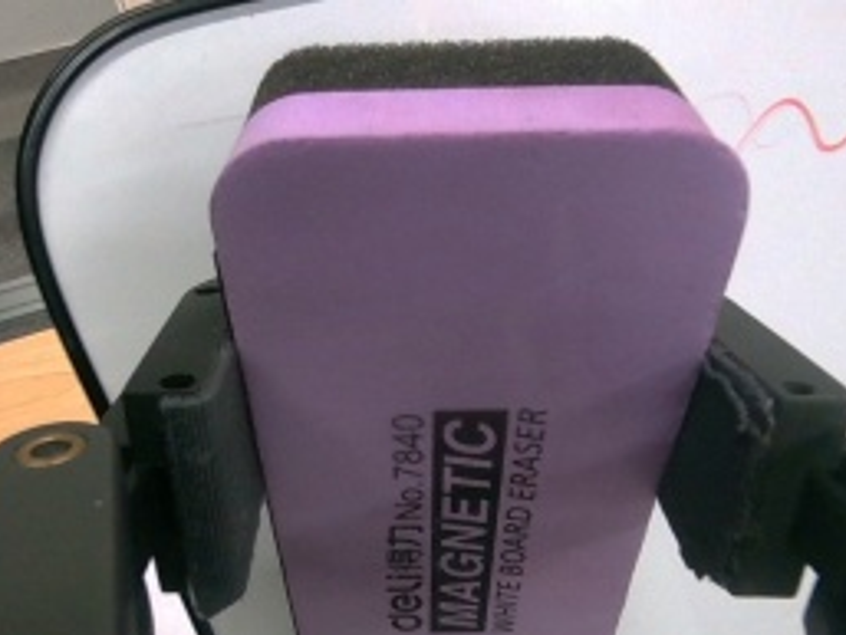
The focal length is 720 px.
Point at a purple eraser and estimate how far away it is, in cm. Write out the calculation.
Position in the image: (475, 380)
Endpoints: (252, 411), (686, 402)
Size in the image = sqrt((686 - 252)^2 + (411 - 402)^2) = 434 px
Real size ≈ 5.7 cm
Depth = focal length * real size / size in the image = 720 * 5.7 / 434 = 9.5 cm
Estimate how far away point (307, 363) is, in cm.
8.9
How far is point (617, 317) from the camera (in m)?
0.09
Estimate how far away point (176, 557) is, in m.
0.09
